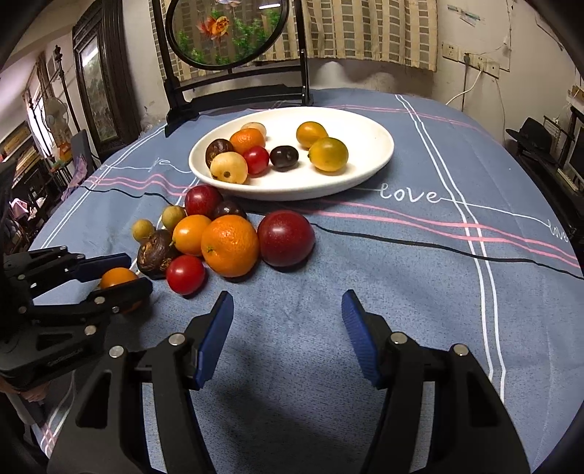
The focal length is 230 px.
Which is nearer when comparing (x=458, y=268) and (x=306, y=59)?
(x=458, y=268)

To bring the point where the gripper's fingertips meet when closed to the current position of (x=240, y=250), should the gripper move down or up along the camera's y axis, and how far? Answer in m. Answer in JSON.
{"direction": "up", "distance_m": 0.028}

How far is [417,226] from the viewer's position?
0.168 m

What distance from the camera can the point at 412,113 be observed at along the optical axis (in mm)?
347

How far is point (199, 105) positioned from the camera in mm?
466

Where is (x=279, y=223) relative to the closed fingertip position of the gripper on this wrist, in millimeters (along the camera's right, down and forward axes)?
(-7, -46, 19)

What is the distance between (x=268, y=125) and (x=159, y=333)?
330mm

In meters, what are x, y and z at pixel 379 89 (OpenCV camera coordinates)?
(0.433, -0.711, 0.833)

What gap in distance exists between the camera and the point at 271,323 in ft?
0.444

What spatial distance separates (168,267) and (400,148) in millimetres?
307

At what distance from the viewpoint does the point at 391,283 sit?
0.140m

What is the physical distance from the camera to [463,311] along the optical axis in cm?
11.5

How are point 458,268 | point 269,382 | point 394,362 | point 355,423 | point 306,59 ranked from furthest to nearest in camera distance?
point 306,59, point 458,268, point 269,382, point 355,423, point 394,362

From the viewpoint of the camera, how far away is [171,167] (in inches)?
11.51

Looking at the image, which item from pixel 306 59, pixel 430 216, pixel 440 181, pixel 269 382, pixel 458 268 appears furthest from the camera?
pixel 306 59

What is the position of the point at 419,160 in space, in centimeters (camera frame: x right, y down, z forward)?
(16.8, -9.9, 24.0)

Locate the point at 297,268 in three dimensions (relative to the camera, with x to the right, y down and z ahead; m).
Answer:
(0.006, 0.022, 0.162)

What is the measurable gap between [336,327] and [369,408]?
56 millimetres

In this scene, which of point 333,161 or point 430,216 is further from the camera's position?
point 333,161

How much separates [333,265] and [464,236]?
12.2cm

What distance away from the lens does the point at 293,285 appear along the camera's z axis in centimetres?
15.3

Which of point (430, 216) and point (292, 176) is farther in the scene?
point (292, 176)

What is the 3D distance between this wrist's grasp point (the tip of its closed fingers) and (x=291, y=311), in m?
0.015

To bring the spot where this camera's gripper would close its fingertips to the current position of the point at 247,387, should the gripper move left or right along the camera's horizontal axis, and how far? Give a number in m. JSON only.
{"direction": "left", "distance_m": 0.025}

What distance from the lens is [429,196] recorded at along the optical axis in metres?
0.194

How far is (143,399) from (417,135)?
1.474ft

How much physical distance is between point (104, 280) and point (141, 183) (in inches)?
8.88
